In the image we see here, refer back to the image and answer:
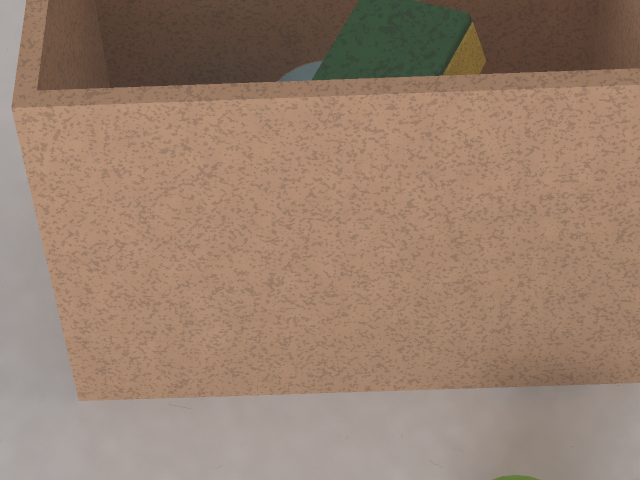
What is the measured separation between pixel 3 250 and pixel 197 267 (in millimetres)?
197

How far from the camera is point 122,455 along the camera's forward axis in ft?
3.331

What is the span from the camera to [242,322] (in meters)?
0.991

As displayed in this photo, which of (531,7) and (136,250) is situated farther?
(531,7)

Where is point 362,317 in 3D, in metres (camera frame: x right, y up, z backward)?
(0.022, -0.039, -0.989)

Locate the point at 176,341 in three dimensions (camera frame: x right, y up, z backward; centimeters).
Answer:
(-7.4, -5.2, -100.2)

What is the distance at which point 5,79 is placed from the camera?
1207mm

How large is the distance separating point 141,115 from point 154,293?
0.411ft

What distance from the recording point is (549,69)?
1120 millimetres

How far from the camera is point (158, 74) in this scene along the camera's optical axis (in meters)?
1.121

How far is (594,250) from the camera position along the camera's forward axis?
951 millimetres

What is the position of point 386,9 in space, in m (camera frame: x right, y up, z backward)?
(0.034, 0.117, -0.992)

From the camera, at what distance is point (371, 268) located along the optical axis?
3.150 ft

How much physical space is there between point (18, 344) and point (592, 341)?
1.024 feet

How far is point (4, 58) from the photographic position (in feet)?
4.002

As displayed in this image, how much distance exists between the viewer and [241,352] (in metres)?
1.010

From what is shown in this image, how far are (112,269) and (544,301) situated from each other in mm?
217

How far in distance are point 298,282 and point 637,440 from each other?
0.647 ft

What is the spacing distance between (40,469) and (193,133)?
0.226 metres

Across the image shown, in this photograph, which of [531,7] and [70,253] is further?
[531,7]
